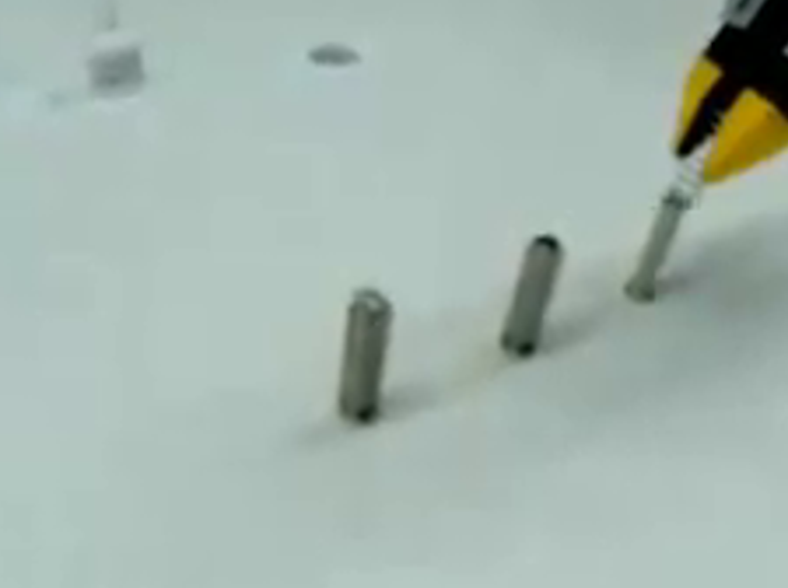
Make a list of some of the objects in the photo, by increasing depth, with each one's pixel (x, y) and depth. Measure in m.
1. silver metal cylinder: [365, 344]; 0.253 m
2. silver metal cylinder: [527, 313]; 0.309 m
3. silver metal cylinder: [670, 215]; 0.345 m

